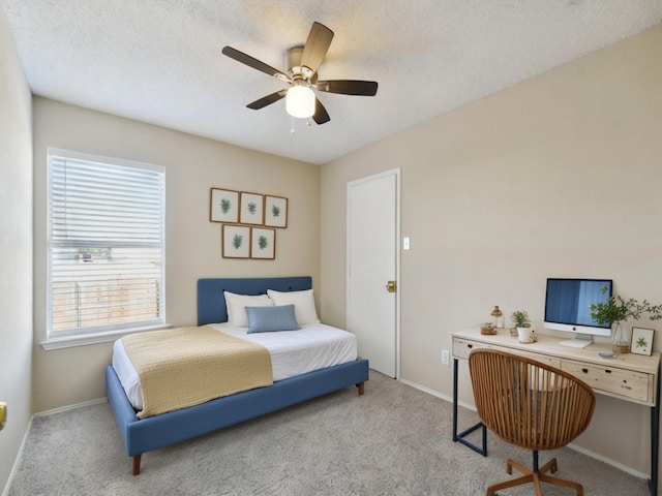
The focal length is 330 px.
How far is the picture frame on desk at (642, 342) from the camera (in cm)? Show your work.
Edge pixels: (642, 327), (642, 355)
Actual size ≈ 16.0 cm
Size in the image = 355 − 327 = 28 px
Depth = focal length × actual size ÷ size in the image = 330 × 16.0 ÷ 28 = 188.6 cm
